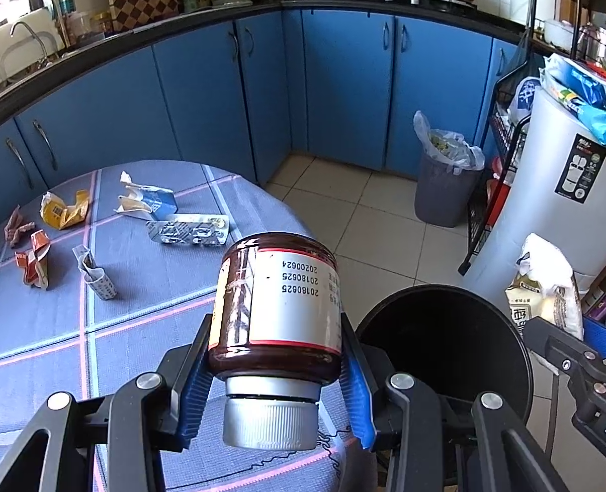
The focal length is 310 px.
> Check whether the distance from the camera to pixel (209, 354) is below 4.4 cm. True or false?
false
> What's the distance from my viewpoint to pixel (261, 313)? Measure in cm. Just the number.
8.8
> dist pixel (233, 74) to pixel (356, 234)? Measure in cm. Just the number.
72.4
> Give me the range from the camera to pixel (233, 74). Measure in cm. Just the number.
89.0
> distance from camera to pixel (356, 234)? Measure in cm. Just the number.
116.4
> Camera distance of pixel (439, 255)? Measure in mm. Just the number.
1082
